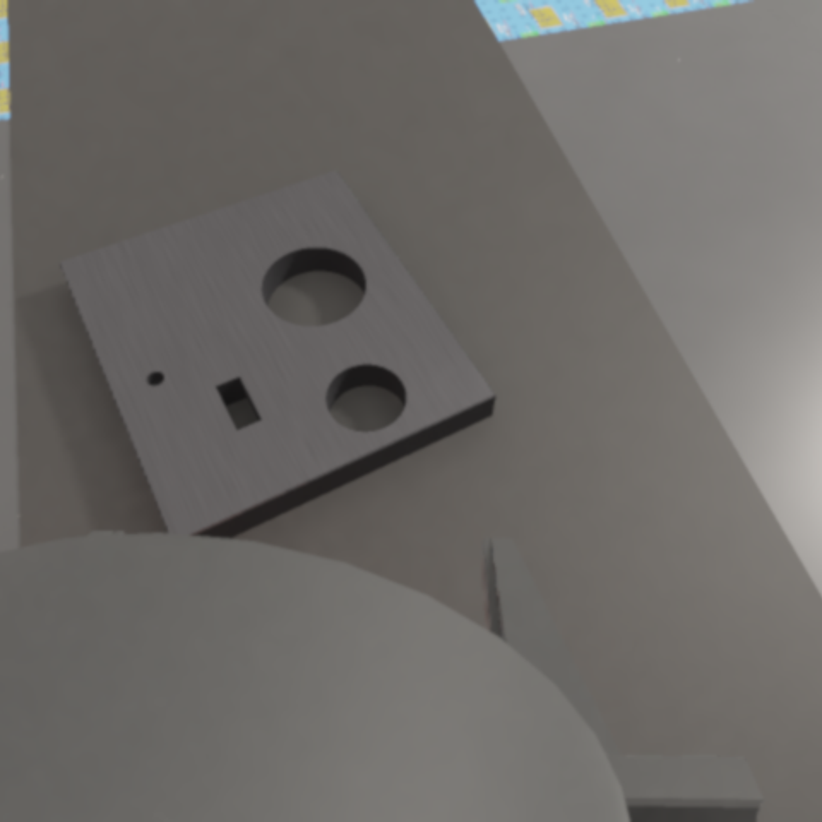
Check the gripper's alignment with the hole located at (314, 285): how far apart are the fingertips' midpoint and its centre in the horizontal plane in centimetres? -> 13.9
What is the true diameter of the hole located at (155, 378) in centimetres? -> 0.6
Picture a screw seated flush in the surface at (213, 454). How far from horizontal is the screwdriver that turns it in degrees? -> 90
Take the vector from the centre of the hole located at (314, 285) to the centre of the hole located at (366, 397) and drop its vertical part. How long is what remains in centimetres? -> 5.3
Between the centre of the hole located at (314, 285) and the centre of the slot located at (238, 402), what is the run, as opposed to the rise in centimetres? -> 5.5
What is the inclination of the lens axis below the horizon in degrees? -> 58
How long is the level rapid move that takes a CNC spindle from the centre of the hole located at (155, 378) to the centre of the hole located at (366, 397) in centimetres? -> 7.1
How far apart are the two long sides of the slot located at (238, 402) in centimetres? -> 0.9
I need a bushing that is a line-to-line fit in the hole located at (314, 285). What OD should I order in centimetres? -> 3.8
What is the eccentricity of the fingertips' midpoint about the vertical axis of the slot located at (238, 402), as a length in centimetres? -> 9.5
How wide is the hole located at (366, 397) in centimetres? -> 2.7
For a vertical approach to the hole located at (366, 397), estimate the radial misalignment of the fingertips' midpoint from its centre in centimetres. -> 8.9
